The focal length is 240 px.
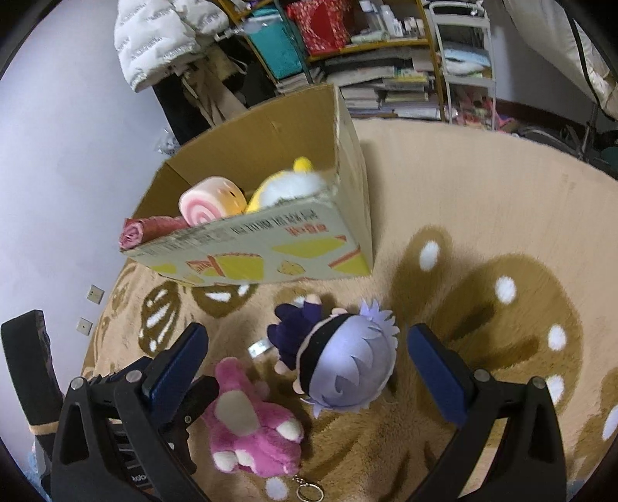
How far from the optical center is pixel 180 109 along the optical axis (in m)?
0.794

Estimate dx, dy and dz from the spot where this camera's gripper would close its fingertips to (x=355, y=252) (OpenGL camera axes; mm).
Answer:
(31, 39, -33)

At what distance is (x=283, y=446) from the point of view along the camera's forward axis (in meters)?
0.130

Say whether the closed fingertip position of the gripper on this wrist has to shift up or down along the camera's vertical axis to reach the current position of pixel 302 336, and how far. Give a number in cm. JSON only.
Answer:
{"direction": "down", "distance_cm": 2.2}

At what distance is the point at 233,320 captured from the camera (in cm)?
23.5

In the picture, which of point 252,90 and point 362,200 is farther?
point 252,90

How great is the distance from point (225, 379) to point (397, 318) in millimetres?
151

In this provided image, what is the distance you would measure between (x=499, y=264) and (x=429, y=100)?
34.44 inches

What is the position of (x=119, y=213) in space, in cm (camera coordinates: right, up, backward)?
(-96.4, 21.8, -91.9)

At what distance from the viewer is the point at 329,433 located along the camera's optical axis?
14.9cm

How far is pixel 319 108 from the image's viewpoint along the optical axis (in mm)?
193

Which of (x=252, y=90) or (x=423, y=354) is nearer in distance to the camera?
(x=423, y=354)

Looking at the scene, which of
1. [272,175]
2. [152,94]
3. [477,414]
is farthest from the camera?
[152,94]

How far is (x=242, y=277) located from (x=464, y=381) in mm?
203

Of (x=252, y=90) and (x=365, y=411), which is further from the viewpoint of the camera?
(x=252, y=90)

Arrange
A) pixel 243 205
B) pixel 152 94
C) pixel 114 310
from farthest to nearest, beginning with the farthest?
pixel 152 94, pixel 114 310, pixel 243 205

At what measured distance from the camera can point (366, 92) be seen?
30.37 inches

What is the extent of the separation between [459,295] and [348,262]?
9.4 centimetres

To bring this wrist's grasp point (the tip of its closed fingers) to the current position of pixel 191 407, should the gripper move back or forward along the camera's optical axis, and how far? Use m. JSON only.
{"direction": "back", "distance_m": 0.022}

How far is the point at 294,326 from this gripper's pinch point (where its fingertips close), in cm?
5.0

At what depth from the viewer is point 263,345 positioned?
7.58 inches

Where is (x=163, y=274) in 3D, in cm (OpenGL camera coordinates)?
(-17.1, -2.2, -24.5)

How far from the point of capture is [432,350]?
8.1cm

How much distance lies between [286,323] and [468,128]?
338 mm

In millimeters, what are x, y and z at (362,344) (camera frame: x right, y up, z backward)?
(32, -52, -132)

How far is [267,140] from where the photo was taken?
0.234 m

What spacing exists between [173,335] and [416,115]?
3.349 ft
